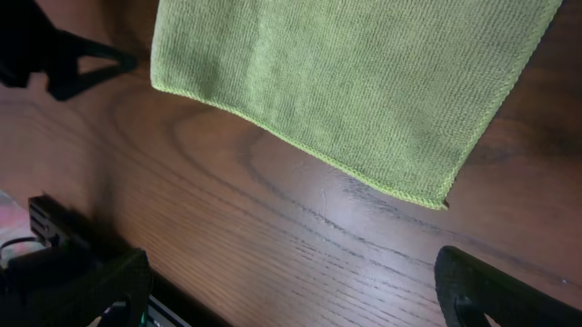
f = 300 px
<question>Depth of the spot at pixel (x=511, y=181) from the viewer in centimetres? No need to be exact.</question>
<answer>14cm</answer>
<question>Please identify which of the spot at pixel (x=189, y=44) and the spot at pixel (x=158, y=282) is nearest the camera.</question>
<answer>the spot at pixel (x=189, y=44)</answer>
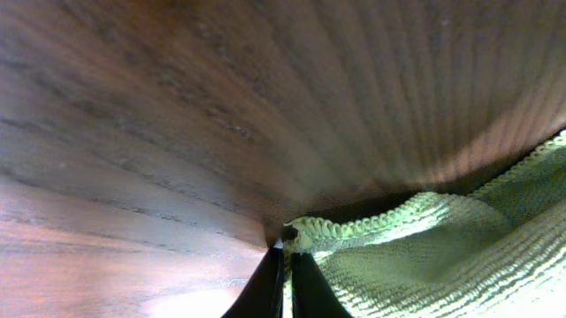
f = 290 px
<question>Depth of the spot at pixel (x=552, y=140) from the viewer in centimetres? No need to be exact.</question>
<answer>10cm</answer>
